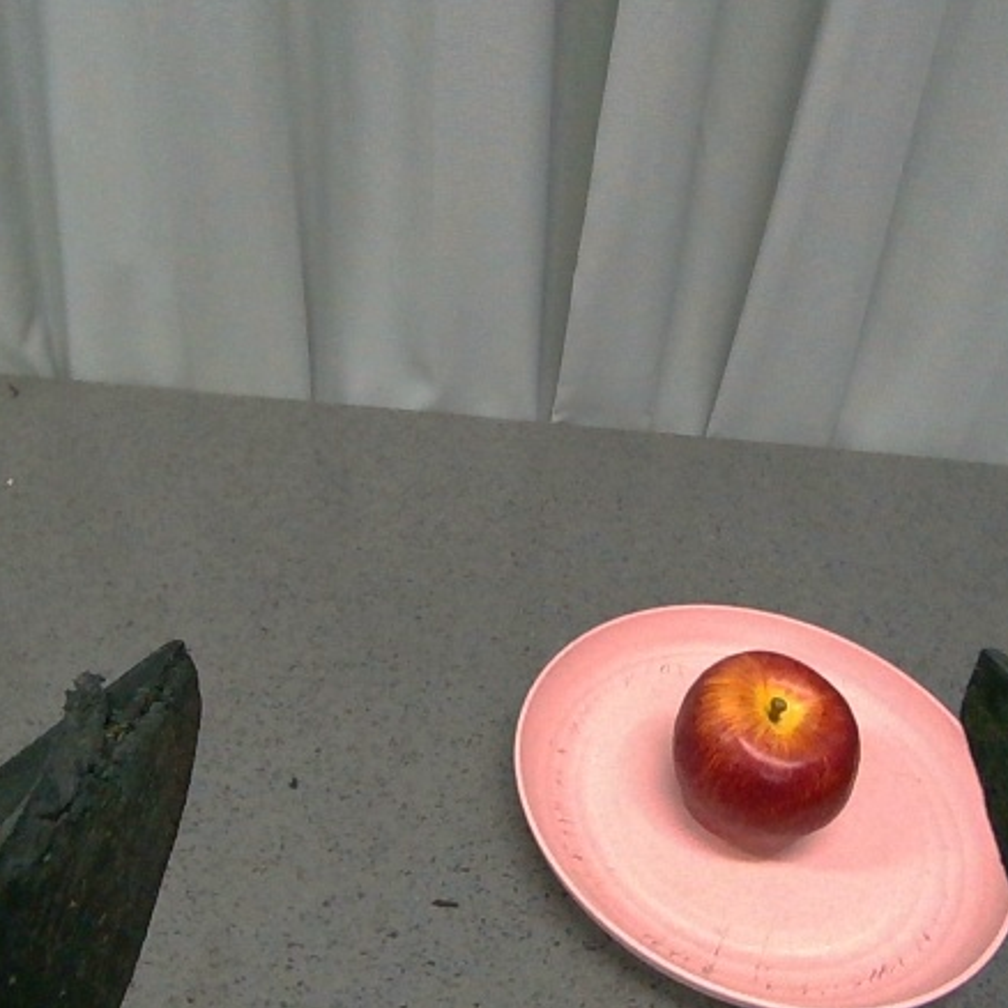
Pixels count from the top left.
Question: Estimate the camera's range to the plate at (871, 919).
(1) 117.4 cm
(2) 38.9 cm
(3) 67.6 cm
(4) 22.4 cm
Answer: 2

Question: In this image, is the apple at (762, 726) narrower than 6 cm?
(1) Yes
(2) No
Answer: 2

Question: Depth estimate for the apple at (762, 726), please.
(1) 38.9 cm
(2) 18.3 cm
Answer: 1

